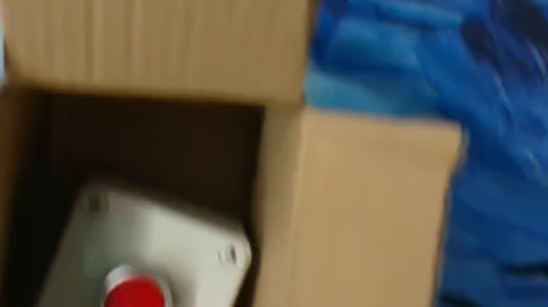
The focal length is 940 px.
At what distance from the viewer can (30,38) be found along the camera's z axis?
29.9cm

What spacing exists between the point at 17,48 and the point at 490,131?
25.1cm

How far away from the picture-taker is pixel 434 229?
11.44 inches

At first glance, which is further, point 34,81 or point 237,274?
point 237,274

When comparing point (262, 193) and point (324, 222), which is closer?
point (324, 222)

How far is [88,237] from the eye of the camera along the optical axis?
362 mm

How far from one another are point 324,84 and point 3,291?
0.180 metres

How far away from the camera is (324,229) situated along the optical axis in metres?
0.314

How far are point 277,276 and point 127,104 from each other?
0.125 meters

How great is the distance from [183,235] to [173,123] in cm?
7.8

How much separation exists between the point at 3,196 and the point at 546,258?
268mm

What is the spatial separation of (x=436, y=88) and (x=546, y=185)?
0.070 meters

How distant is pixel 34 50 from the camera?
11.88 inches

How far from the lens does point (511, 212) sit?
0.472 m

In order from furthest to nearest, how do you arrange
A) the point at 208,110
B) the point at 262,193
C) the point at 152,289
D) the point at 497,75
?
1. the point at 497,75
2. the point at 208,110
3. the point at 262,193
4. the point at 152,289

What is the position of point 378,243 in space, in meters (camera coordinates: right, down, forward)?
(0.032, 0.028, 0.302)

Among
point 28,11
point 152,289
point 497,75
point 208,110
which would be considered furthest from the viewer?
point 497,75

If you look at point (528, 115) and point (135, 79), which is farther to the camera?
point (528, 115)

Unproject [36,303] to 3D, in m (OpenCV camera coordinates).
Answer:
(-0.094, 0.060, 0.367)

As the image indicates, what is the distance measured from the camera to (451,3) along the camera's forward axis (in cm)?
46.1

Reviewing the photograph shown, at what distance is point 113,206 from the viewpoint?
1.186ft

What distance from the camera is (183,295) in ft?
1.206

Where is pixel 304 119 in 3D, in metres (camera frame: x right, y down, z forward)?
(0.010, -0.012, 0.323)
